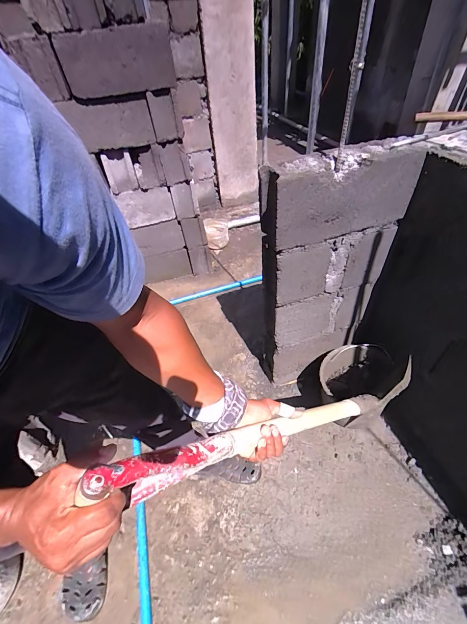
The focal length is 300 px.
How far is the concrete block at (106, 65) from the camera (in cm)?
109.4
